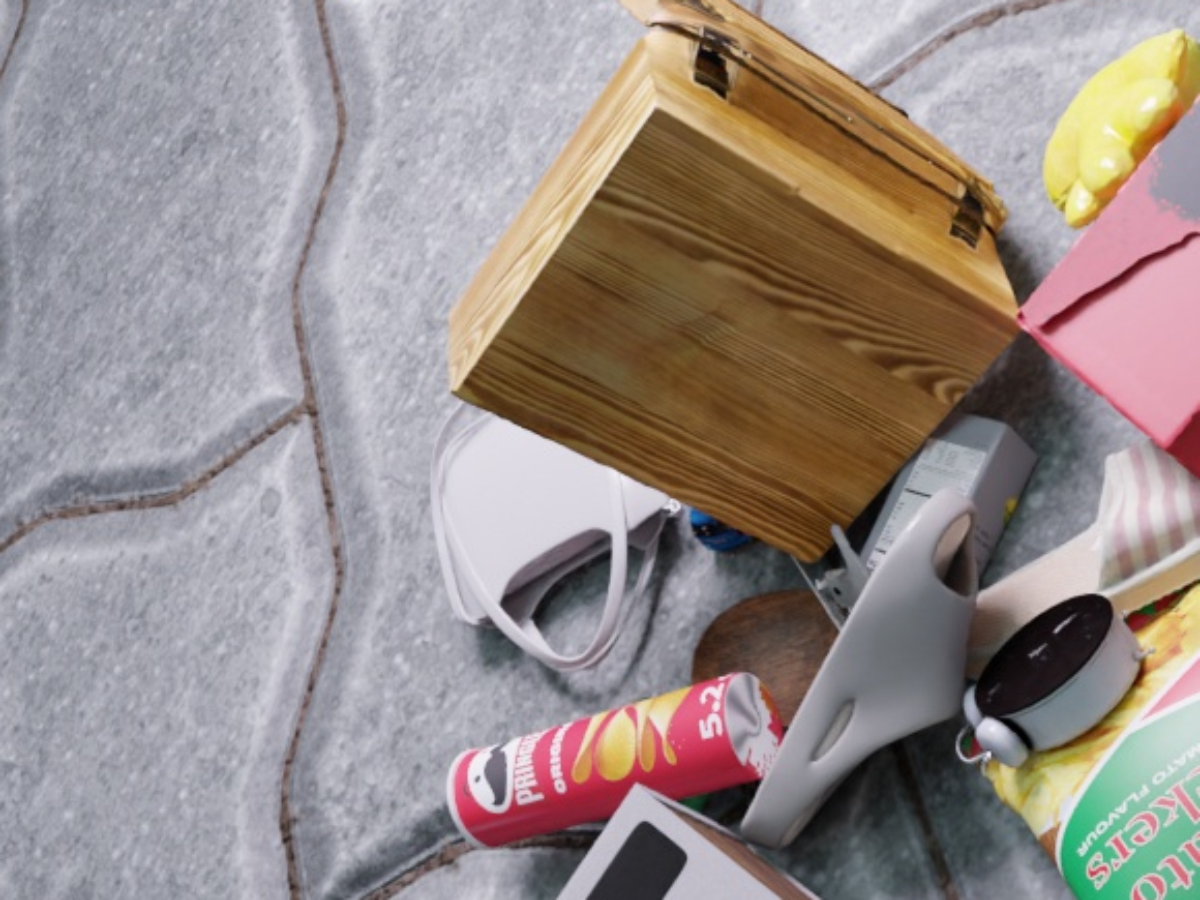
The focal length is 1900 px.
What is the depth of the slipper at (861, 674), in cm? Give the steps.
Edge pixels: (963, 492), (777, 847)
True size across the line of sight ≈ 23.8 cm
Size in pixels = sqrt((963 - 777)^2 + (847 - 492)^2) = 401 px
Depth = focal length * true size / size in pixels = 1900 * 23.8 / 401 = 112.8 cm
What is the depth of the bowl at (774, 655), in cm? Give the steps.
Edge pixels: (819, 597), (767, 701)
True size across the line of sight ≈ 7.6 cm
Size in pixels = sqrt((819 - 767)^2 + (701 - 597)^2) = 116 px
Depth = focal length * true size / size in pixels = 1900 * 7.6 / 116 = 124.5 cm
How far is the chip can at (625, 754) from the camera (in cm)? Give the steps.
Edge pixels: (448, 811), (773, 718)
True size across the line of sight ≈ 21.7 cm
Size in pixels = sqrt((773 - 448)^2 + (811 - 718)^2) = 338 px
Depth = focal length * true size / size in pixels = 1900 * 21.7 / 338 = 122.0 cm
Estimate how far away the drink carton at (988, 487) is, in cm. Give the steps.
Edge pixels: (866, 567), (1033, 452)
True size across the line of sight ≈ 13.0 cm
Size in pixels = sqrt((1033 - 866)^2 + (567 - 452)^2) = 203 px
Depth = focal length * true size / size in pixels = 1900 * 13.0 / 203 = 121.7 cm
